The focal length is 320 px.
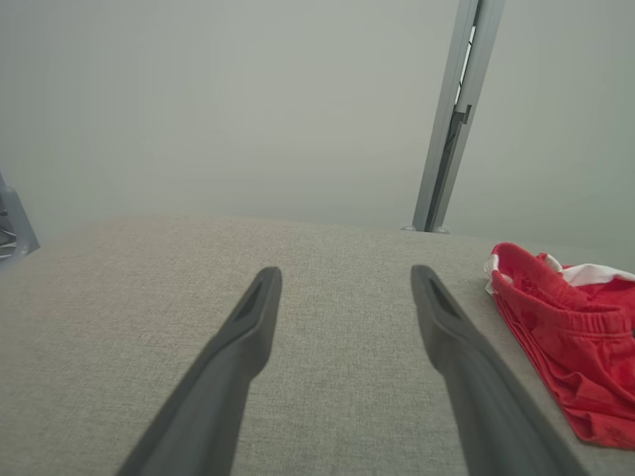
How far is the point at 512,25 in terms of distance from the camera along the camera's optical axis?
1.717 ft

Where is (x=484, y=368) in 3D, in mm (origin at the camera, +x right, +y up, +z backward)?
(34, -26, -61)

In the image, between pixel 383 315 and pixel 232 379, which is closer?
pixel 232 379

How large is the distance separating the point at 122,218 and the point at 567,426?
489mm

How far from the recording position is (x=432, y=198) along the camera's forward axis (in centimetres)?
69.9

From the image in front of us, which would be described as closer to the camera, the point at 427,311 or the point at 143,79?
the point at 427,311

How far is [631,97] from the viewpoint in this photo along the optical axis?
529 mm

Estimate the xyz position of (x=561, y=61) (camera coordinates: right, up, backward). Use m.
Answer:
(0.435, 0.319, -0.531)

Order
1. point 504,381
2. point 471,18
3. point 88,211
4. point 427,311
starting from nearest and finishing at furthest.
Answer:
point 504,381, point 427,311, point 471,18, point 88,211

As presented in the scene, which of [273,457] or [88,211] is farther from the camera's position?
[88,211]

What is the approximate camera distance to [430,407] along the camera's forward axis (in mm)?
187

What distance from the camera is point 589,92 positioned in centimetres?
54.2

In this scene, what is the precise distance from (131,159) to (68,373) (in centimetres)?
61.7

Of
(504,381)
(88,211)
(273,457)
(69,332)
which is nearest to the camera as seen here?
(504,381)

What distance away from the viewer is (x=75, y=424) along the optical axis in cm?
18.6

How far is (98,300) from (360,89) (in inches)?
20.80

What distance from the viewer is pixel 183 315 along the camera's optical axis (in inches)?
10.24

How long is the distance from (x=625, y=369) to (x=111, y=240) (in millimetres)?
465

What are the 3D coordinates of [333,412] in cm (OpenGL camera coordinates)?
(1.0, -10.3, -18.6)

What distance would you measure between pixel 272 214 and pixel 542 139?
0.58 metres

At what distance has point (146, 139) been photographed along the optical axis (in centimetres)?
70.2

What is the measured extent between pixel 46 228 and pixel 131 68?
487 mm

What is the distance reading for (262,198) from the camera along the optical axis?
73.6 centimetres
